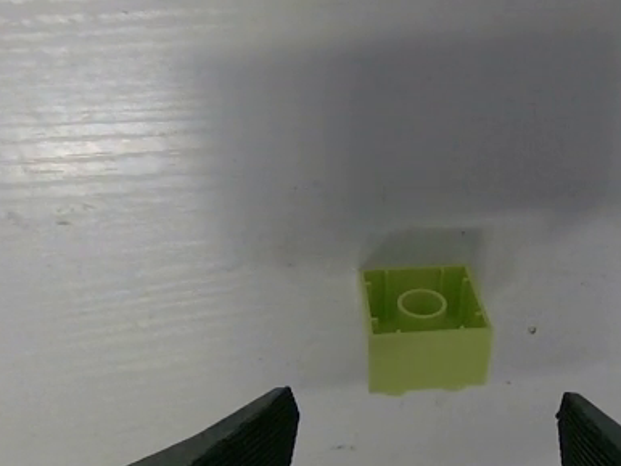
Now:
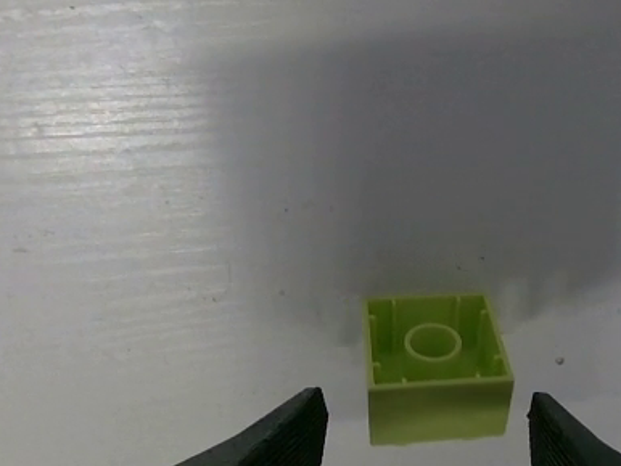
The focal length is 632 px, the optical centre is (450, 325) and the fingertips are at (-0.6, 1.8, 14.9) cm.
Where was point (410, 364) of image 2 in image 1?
[403, 320]
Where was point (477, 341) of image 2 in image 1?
[460, 302]
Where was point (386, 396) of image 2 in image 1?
[383, 344]
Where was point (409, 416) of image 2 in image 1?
[403, 365]
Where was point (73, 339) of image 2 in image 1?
[94, 310]
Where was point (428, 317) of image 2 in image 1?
[417, 284]
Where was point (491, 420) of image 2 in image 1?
[474, 369]
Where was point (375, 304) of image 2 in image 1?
[370, 273]
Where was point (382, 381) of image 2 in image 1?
[379, 332]
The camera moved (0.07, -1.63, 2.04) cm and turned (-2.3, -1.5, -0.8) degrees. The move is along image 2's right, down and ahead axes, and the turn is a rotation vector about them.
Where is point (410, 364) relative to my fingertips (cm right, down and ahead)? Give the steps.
Match in image 1: (403, 320)
Lens distortion: small
With the camera's turn undone = (403, 320) rotated by (2.3, 1.5, 0.8) degrees = (420, 294)
Disparity in y = 294 - 364 = -70 px
Pixels from centre = 294 - 325 = -31 px
Depth = (focal length * move down - pixels from centre * move ahead) / disparity = (632 * (-1.63) - (-31) * 2.04) / (-70) = (-1030.16 - (-63.24)) / (-70) = -966.92 / (-70) = 13.8 cm
Right of the camera = (x - centre x) * depth / focal length = (410 - 450) * 13.8 / 632 = -0.9 cm
Down from the camera = (y - centre y) * depth / focal length = (364 - 325) * 13.8 / 632 = 0.9 cm
From the fingertips = (right, down, depth) - fingertips = (-0.9, 0.9, 13.8) - (-0.6, 1.8, 14.9) = (-0.3, -0.9, -1.1) cm
Between the fingers? maybe
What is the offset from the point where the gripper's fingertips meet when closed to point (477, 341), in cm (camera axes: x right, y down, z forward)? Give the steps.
Match in image 1: (460, 302)
Lens distortion: small
With the camera's turn undone = (460, 302) rotated by (2.3, 1.5, 0.8) degrees = (477, 277)
Disparity in y = 277 - 341 = -64 px
Pixels from centre = 277 - 325 = -48 px
Depth = (focal length * move down - pixels from centre * move ahead) / disparity = (632 * (-1.63) - (-48) * 2.04) / (-64) = (-1030.16 - (-97.92)) / (-64) = -932.24 / (-64) = 14.6 cm
Right of the camera = (x - centre x) * depth / focal length = (477 - 450) * 14.6 / 632 = 0.6 cm
Down from the camera = (y - centre y) * depth / focal length = (341 - 325) * 14.6 / 632 = 0.4 cm
From the fingertips = (right, down, depth) - fingertips = (0.6, 0.4, 14.6) - (-0.6, 1.8, 14.9) = (1.2, -1.4, -0.3) cm
Between the fingers? maybe
